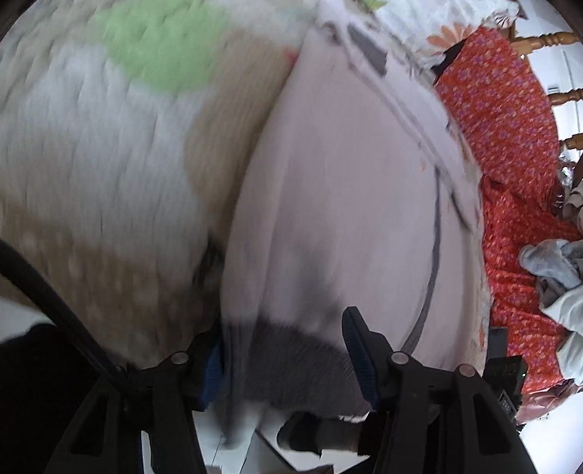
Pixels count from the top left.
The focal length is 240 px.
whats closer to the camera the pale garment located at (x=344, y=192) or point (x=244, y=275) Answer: Point (x=244, y=275).
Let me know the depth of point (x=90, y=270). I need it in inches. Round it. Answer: Roughly 3 inches.
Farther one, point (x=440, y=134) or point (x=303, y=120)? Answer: Point (x=440, y=134).
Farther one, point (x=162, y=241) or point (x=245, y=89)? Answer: Point (x=245, y=89).
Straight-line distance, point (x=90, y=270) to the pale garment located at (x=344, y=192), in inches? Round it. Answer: Roughly 6 inches.
